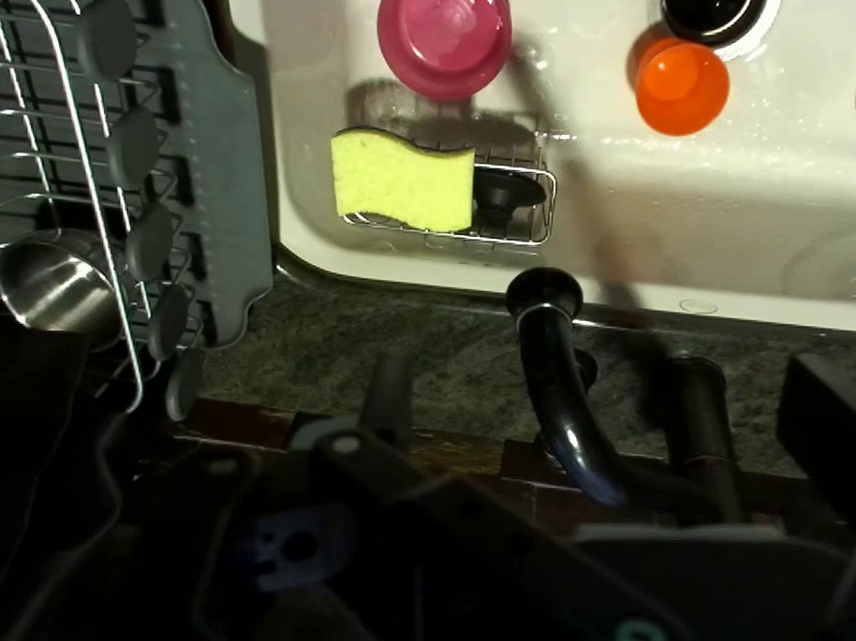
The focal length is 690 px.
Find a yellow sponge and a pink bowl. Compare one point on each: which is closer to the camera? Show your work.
Yellow sponge: at (403, 181), depth ≈ 55.7 cm
Pink bowl: at (444, 26), depth ≈ 62.2 cm
Compare the depths: 55.7 < 62.2
Closer to the camera: yellow sponge
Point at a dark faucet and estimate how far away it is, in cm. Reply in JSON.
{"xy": [544, 296], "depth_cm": 29.2}
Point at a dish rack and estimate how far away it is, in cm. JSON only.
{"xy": [3, 57], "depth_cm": 44.5}
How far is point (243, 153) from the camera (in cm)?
47.7
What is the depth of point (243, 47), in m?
0.489
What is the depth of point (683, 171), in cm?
69.0
